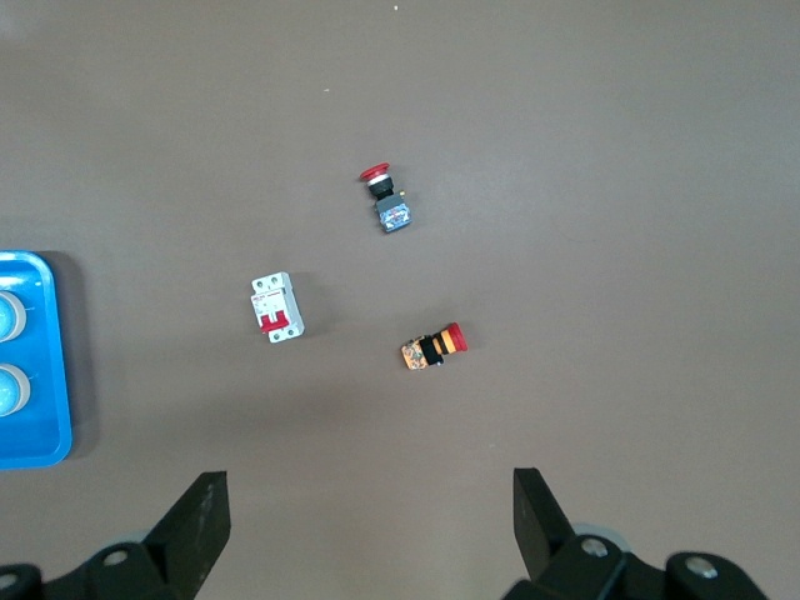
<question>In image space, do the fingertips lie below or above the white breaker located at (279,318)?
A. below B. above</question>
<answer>A. below</answer>
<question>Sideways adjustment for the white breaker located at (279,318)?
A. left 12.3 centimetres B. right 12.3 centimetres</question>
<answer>A. left 12.3 centimetres</answer>
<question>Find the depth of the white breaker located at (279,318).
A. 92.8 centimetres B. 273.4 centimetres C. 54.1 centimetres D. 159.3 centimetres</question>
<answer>C. 54.1 centimetres</answer>
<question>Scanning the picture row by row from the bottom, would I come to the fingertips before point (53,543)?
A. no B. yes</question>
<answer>A. no</answer>
